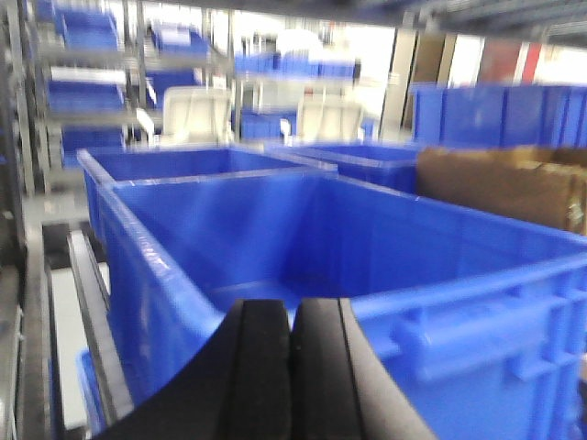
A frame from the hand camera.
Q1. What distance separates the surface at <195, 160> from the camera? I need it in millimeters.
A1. 1033 mm

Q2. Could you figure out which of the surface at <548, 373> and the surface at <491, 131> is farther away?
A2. the surface at <491, 131>

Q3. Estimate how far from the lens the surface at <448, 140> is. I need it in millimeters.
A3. 1249 mm

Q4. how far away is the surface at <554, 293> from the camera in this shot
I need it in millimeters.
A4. 310 mm

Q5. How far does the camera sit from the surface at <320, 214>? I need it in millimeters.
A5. 667 mm

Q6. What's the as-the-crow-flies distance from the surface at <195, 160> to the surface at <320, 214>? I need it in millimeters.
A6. 460 mm

